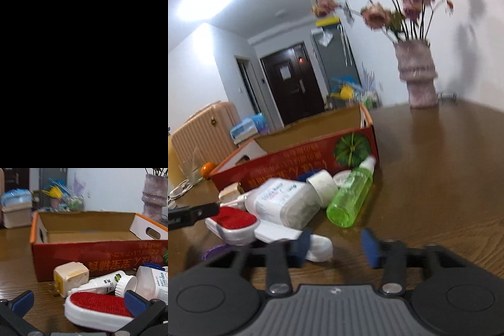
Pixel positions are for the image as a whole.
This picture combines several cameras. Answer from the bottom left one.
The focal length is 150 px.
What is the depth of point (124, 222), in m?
0.477
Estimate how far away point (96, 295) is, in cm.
17.8
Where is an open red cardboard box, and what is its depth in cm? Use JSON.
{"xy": [100, 249], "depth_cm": 23.9}
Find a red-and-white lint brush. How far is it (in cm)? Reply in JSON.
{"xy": [98, 307], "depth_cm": 15.3}
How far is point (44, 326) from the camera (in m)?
0.167
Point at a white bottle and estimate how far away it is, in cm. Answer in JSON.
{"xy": [162, 283], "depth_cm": 18.3}
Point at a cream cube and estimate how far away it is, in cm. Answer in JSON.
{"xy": [70, 277], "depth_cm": 19.8}
